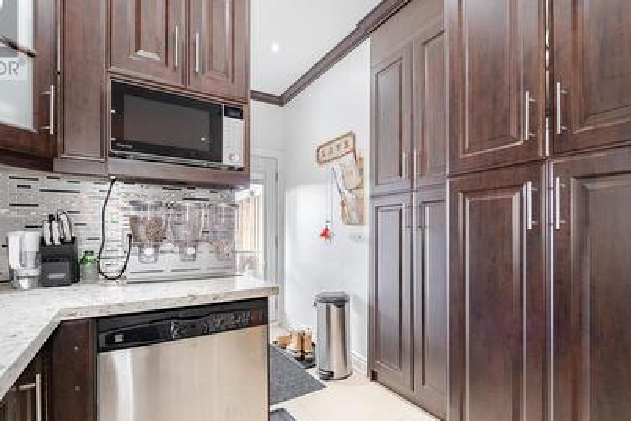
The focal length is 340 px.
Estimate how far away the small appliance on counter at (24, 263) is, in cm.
143.3
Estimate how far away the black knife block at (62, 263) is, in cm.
150.7
